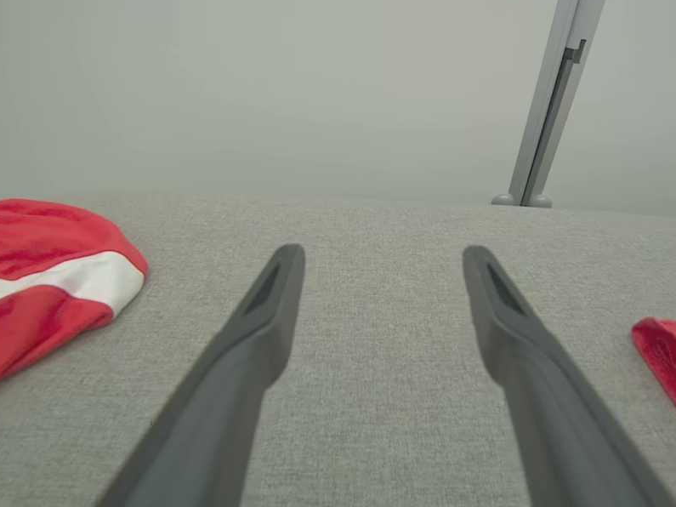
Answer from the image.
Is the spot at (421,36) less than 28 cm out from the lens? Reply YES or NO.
NO.

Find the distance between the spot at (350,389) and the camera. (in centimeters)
22.5 cm.

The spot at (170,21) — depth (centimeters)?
60.3 cm.

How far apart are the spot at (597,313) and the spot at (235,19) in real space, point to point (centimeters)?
59.5 cm.

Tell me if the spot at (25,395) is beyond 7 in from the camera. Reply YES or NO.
YES.

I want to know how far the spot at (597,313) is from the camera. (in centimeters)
26.5 cm.

